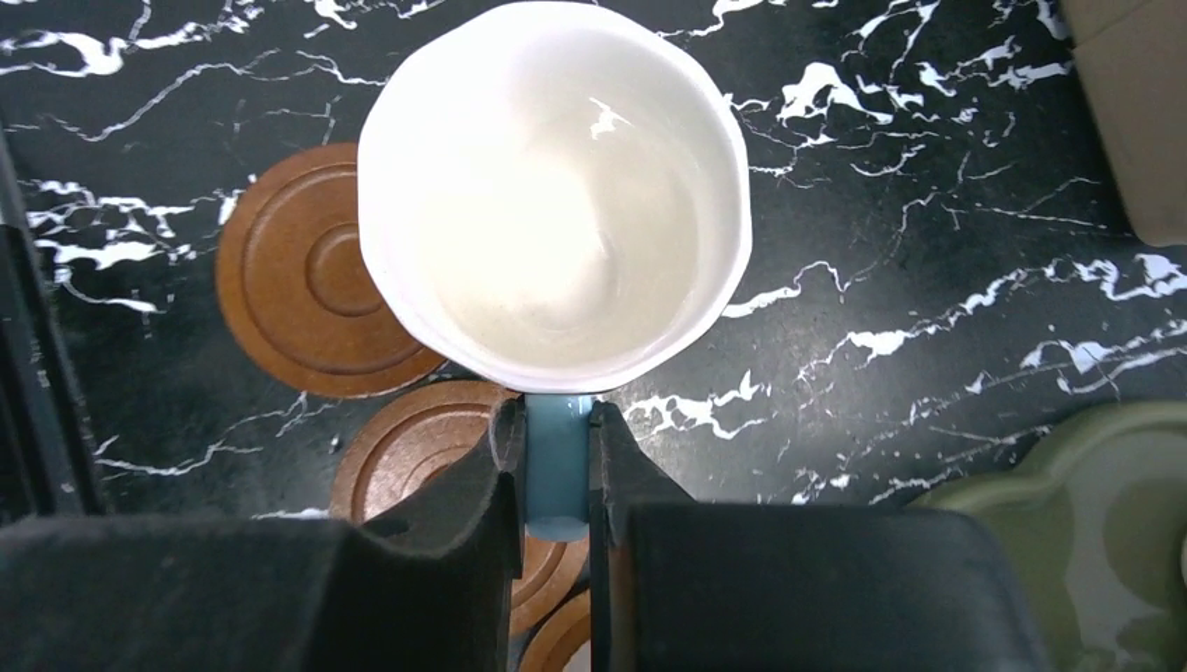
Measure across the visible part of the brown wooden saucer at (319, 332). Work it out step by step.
Real span ≈ 10.2 cm
Edge pixels: (266, 172), (357, 395)
Apparent span = √((357 − 266)² + (395 − 172)²) = 241 px
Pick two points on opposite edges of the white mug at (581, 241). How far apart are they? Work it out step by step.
Real span ≈ 7.9 cm
Edge pixels: (422, 341), (742, 141)
Apparent span = √((742 − 422)² + (341 − 141)²) = 377 px
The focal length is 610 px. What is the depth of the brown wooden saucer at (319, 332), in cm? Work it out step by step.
Depth = focal length × real span / apparent span = 610 × 10.2 / 241 = 25.8 cm
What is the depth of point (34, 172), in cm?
25.5
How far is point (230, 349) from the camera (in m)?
0.26
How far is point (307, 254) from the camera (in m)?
0.26
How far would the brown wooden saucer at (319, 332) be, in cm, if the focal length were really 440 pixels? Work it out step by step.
Depth = focal length × real span / apparent span = 440 × 10.2 / 241 = 18.6 cm
